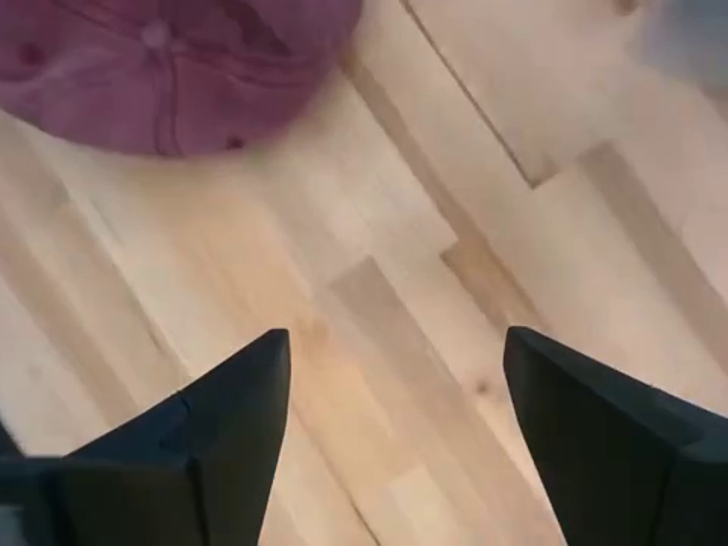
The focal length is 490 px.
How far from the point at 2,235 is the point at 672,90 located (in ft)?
1.291

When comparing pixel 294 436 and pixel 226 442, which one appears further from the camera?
pixel 294 436

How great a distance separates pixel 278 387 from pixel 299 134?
8.03 inches

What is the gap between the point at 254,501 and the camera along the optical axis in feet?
0.264

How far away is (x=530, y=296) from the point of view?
0.258 metres

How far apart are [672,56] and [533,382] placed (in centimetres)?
21.5

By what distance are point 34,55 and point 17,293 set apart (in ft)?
0.485

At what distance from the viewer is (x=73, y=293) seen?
0.309 m

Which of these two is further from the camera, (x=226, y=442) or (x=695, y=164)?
(x=695, y=164)

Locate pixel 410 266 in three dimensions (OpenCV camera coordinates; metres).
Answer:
(0.025, -0.004, 0.267)

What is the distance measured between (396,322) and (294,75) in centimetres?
14.5

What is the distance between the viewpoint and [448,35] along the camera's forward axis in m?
0.249

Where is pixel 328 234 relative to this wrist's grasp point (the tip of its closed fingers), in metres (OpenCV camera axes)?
(-0.030, -0.040, 0.165)

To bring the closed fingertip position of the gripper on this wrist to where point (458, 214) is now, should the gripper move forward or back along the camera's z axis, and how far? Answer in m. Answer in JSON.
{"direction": "forward", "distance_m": 0.150}

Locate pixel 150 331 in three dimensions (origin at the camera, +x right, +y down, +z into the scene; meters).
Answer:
(-0.132, 0.036, 0.304)

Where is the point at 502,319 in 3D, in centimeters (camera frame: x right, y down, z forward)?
(7.4, 2.5, 26.3)

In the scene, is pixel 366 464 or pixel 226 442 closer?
pixel 226 442

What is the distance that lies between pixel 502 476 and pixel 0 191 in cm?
35.3

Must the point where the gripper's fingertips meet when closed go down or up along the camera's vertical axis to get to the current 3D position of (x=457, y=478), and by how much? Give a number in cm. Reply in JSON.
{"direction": "down", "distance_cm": 9.9}

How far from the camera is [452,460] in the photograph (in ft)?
0.916

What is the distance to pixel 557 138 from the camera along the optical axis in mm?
248

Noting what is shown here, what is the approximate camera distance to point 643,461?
0.062 m

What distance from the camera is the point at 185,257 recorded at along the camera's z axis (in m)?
0.294

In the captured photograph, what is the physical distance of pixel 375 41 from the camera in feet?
0.834

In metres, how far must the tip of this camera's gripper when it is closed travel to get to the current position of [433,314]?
0.163
